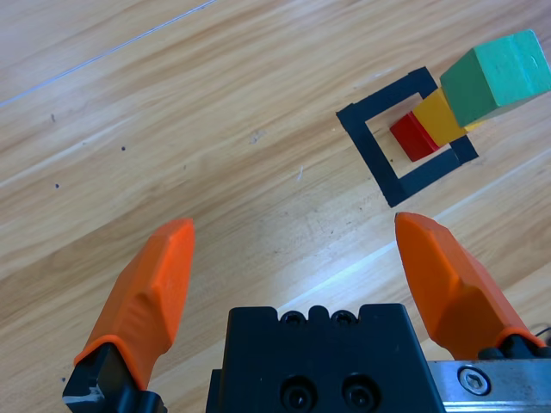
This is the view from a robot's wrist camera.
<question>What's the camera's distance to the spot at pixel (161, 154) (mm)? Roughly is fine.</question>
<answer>310 mm</answer>
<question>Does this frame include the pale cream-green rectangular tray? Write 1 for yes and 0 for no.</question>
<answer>0</answer>
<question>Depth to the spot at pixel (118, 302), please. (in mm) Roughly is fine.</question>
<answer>89 mm</answer>
